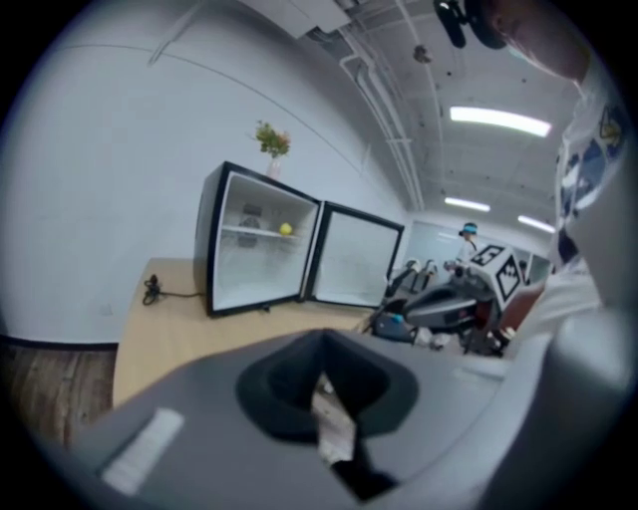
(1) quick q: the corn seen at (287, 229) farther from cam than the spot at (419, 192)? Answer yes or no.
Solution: No
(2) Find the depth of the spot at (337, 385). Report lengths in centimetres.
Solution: Roughly 8.3 cm from the viewpoint.
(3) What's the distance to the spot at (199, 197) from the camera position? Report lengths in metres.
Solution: 0.795 m.
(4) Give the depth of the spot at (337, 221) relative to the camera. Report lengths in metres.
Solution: That's 0.621 m.
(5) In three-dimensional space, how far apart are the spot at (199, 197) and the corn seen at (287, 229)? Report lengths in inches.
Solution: That's roughly 29.6 in.
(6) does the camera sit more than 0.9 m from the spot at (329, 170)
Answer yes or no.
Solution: Yes
